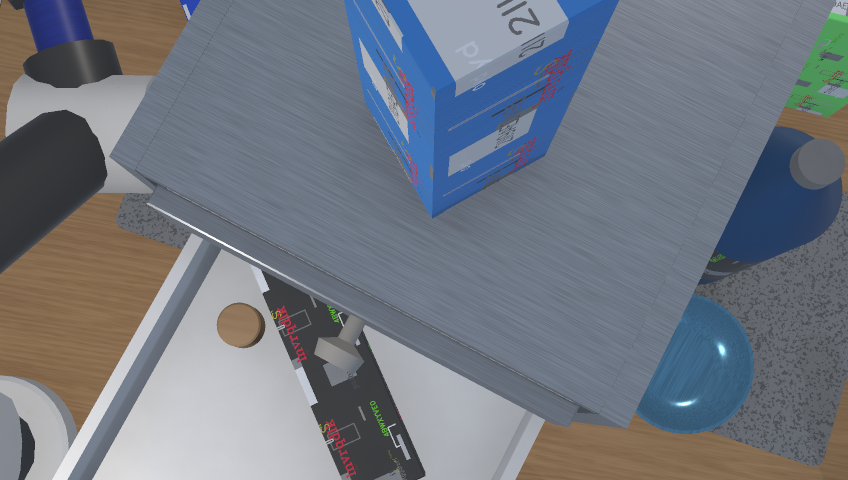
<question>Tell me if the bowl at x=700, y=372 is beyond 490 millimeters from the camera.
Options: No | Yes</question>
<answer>Yes</answer>
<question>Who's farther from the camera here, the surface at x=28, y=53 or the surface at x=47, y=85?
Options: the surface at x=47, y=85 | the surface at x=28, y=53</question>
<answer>the surface at x=28, y=53</answer>
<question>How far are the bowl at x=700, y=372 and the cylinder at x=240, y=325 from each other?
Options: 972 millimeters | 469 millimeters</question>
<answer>469 millimeters</answer>
